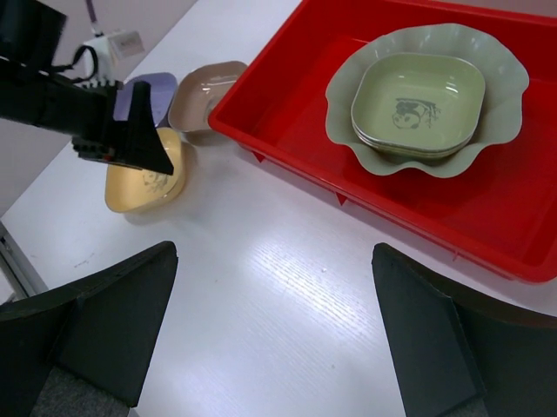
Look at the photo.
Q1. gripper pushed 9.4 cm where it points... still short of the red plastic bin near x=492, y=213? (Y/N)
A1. Y.

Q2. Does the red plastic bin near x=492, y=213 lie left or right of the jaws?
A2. Going by the photo, right.

